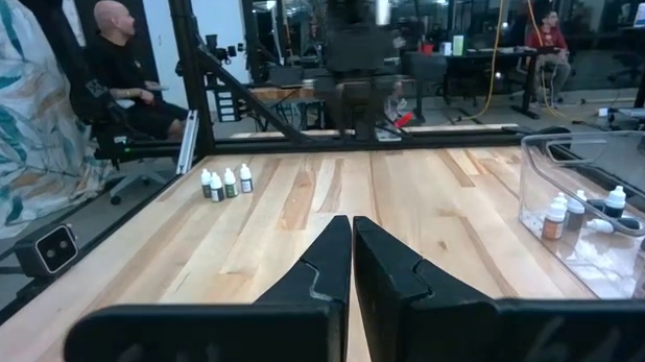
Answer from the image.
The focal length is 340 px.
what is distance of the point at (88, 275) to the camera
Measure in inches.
16 inches
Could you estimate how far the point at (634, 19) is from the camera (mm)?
3334 millimetres
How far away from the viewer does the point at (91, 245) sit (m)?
0.45 metres
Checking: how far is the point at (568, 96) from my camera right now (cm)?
361 centimetres
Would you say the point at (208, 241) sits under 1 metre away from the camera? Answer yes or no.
Yes
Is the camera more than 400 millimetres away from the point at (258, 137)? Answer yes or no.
Yes
